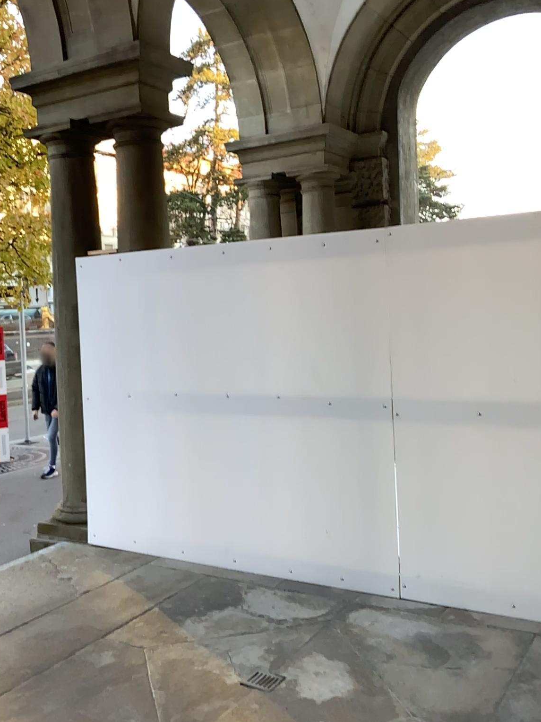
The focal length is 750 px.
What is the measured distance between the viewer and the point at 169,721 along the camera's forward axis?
10.2 feet

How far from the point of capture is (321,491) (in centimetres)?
459

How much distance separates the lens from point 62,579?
4774 millimetres

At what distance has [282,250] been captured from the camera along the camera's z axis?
15.0ft

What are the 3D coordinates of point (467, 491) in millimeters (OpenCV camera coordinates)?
(1057, 698, 4144)

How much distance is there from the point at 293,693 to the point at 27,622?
5.39 ft

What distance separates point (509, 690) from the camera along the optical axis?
329 centimetres

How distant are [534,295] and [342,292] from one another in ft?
3.51

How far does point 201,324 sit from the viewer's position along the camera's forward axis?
493cm

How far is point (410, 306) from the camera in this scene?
4220mm

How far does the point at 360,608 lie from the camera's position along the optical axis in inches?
166

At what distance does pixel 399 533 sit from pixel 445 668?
3.13 feet

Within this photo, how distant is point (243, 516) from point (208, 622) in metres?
0.90

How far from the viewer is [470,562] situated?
4.15 metres

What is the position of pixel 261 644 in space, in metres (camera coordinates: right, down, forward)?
(-0.05, 1.39, 3.80)

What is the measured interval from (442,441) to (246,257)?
64.0 inches

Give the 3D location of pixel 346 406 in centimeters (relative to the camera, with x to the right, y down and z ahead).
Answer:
(44, 26, 447)
